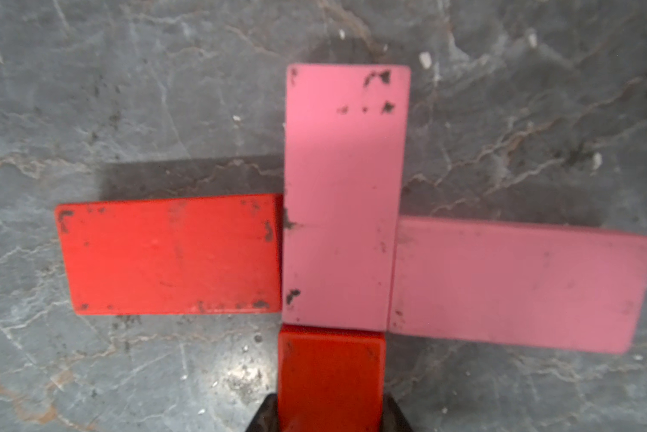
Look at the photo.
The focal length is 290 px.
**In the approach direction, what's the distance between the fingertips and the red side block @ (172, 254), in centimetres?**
0.6 centimetres

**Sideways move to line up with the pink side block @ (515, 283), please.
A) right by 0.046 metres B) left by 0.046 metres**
A) right by 0.046 metres

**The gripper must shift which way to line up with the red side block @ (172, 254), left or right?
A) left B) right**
A) left

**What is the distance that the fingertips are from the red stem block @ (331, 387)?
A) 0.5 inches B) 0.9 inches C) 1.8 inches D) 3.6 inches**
B) 0.9 inches

